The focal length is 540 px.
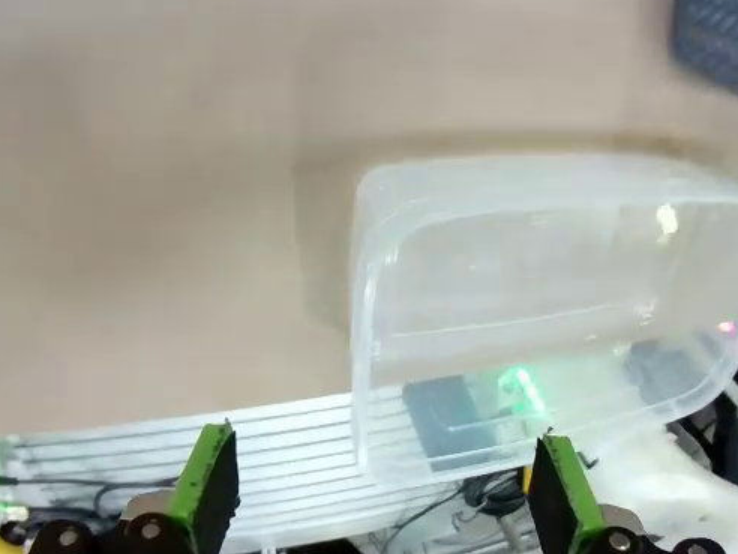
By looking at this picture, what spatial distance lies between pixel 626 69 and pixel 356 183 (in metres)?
0.20

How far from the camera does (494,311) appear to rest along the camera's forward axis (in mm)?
411

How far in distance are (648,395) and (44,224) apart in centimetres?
48.1

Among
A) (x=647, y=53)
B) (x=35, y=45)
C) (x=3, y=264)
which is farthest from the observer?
(x=647, y=53)

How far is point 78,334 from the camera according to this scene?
329 millimetres

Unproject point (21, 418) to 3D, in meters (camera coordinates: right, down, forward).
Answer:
(-0.271, 0.106, 0.353)

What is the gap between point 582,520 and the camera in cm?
10.3

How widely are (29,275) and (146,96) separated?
0.14 metres

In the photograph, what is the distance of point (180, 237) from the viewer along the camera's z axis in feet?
1.03

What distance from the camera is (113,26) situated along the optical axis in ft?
0.78

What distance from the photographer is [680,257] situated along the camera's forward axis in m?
0.44

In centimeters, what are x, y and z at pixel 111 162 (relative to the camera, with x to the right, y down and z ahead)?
(-14.3, -6.5, 27.7)

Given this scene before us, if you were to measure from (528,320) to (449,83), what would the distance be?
20.9 cm

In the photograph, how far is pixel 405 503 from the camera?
79.1 cm

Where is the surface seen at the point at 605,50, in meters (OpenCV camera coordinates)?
(0.154, -0.150, 0.313)

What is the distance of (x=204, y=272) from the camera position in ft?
1.08

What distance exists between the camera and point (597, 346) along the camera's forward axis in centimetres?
47.0

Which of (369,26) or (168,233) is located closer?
(369,26)

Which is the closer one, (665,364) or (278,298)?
(278,298)

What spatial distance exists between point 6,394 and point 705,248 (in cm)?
57.7

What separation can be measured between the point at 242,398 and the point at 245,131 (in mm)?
206

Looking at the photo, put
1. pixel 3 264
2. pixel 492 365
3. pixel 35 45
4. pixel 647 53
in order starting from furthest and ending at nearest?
pixel 492 365 > pixel 647 53 > pixel 3 264 > pixel 35 45

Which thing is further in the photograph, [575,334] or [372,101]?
[575,334]
